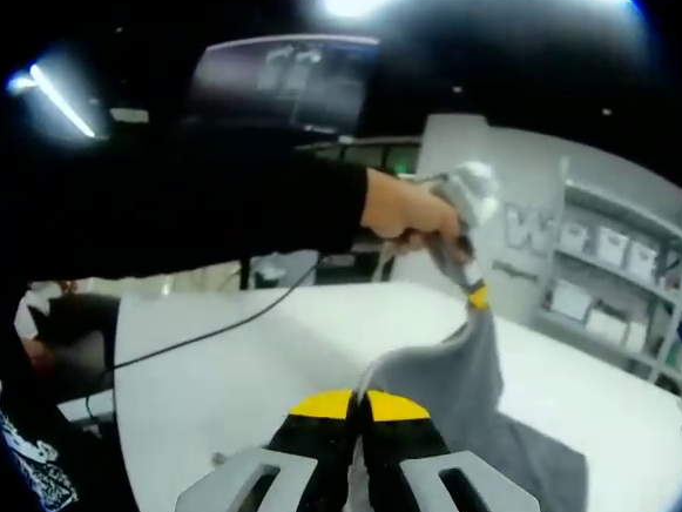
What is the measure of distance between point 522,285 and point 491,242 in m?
0.58

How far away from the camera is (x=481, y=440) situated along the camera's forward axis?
227 mm

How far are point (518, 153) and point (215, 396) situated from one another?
311.9 cm

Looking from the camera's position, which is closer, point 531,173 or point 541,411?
point 541,411

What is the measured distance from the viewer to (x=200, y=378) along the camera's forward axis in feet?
0.91

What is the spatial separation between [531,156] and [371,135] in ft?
8.90

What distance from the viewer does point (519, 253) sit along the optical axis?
6.915 feet

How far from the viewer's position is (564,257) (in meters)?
1.77

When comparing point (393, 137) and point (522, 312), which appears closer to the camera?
point (522, 312)

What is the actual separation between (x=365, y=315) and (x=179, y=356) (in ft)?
1.58

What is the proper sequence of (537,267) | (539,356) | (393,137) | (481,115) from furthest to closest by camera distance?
(393,137) > (481,115) > (537,267) > (539,356)

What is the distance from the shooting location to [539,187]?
195.0 centimetres

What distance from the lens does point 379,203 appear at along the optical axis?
0.25m

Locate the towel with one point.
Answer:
[459,374]

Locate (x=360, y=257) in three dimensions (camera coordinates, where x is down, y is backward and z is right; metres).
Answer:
(0.020, -2.876, 0.231)

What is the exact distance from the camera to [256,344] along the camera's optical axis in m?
0.41

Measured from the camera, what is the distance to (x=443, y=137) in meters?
2.67

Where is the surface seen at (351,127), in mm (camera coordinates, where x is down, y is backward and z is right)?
(-322, -563, 23)

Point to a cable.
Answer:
(220, 331)
